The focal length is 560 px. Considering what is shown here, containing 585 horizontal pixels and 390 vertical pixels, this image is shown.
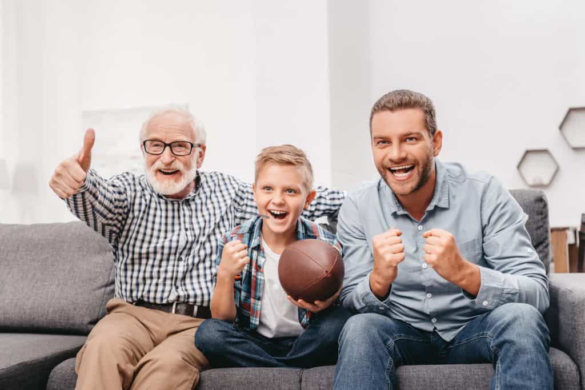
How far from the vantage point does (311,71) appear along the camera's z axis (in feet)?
13.7

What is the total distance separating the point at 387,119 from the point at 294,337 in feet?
2.62

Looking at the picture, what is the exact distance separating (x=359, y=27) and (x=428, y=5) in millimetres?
675

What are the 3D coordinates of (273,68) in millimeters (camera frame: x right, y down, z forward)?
(-144, -956, 4215)

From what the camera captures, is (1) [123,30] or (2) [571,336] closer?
(2) [571,336]

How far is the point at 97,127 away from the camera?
480cm

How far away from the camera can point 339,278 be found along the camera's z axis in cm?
174

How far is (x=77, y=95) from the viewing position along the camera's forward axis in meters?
4.87

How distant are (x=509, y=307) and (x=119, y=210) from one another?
1394mm

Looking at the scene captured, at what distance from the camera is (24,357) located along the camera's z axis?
189 centimetres

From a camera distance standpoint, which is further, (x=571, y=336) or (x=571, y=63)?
(x=571, y=63)

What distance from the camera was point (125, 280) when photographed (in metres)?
2.10

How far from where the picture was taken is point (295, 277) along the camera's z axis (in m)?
1.70

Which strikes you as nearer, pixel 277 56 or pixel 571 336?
pixel 571 336

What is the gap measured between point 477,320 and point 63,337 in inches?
62.7

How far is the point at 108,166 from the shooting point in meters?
4.69

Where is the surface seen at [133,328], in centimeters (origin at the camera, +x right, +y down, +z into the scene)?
(-55, 46, 193)

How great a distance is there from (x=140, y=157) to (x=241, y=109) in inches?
37.6

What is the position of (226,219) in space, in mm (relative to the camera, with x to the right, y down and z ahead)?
(-260, 97, 2203)

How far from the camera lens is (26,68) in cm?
488

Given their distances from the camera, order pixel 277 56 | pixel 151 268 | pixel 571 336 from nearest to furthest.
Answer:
pixel 571 336, pixel 151 268, pixel 277 56

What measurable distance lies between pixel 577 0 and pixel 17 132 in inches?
197

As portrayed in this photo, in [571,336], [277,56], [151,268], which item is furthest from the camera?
[277,56]
